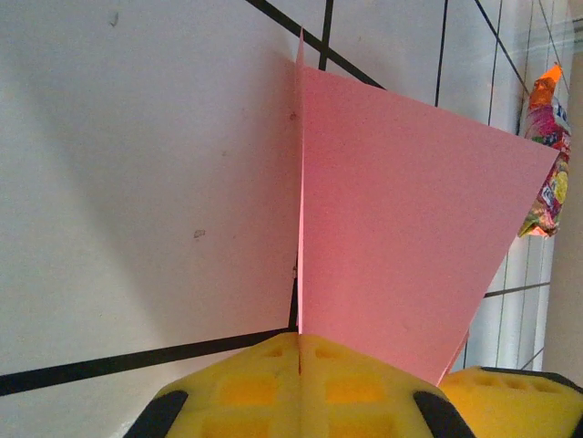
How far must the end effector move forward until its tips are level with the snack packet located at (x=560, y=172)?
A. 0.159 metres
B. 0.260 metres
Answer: B.
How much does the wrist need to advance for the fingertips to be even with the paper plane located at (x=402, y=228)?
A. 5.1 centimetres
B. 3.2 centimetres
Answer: A.
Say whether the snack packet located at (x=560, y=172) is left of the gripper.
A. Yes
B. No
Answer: B.
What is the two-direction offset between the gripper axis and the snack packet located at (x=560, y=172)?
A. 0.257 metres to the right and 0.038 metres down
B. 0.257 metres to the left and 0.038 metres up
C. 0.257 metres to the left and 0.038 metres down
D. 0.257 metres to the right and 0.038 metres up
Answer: A.
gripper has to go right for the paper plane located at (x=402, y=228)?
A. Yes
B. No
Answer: A.
